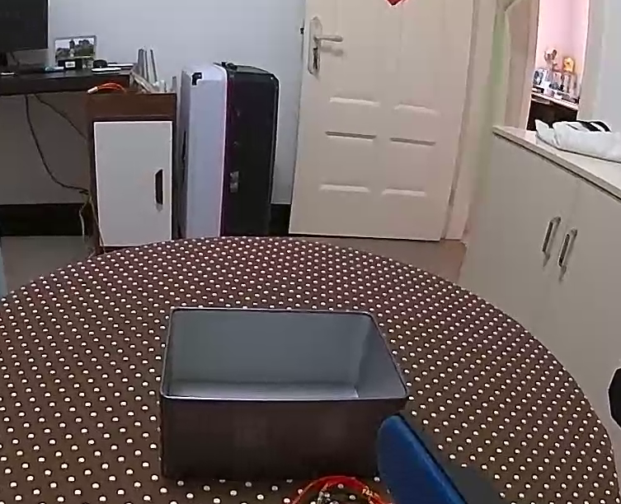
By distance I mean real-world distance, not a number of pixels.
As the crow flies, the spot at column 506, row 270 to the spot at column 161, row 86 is 4.6 feet.
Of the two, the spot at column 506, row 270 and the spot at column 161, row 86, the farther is the spot at column 161, row 86.
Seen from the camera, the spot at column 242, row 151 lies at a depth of 6.1 feet.
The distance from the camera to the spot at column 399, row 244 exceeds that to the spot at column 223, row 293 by 6.9 feet.
